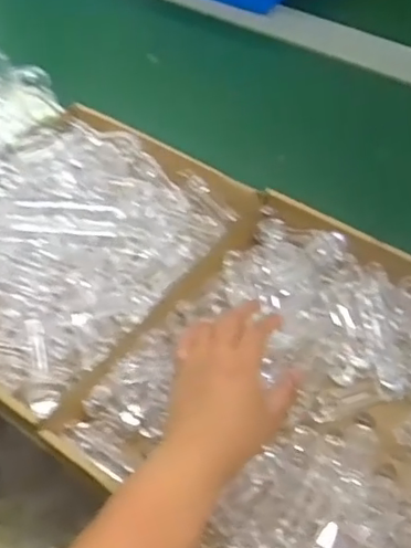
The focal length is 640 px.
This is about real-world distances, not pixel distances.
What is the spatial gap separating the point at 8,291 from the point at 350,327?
0.32m

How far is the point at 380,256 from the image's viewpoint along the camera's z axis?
0.60 meters

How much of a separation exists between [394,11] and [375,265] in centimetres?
84.3

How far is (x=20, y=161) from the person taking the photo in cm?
68.5

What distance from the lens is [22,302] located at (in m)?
0.61

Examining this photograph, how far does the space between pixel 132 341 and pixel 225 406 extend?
132 millimetres

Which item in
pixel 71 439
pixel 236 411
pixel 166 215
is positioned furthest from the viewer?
pixel 166 215

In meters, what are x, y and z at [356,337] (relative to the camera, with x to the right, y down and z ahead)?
(0.132, 0.056, 0.556)

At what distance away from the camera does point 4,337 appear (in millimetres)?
586

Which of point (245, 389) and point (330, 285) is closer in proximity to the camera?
point (245, 389)

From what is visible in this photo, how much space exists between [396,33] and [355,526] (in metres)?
1.06

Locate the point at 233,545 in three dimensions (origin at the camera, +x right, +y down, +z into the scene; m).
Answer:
(0.021, 0.195, 0.472)

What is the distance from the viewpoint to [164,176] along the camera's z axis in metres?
0.70

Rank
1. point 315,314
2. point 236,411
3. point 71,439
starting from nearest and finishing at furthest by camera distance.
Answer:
point 236,411, point 71,439, point 315,314

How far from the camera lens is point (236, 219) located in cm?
66.0

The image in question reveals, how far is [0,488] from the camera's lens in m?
0.83

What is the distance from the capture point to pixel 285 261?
592 mm

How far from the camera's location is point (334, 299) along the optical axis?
1.900 feet

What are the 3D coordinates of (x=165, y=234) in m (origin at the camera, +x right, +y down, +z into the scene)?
(-0.037, -0.037, 0.611)

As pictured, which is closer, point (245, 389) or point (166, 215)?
point (245, 389)

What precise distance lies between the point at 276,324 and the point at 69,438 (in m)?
0.19

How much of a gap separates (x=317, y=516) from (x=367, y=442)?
3.03 inches

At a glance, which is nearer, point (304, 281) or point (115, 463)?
point (115, 463)
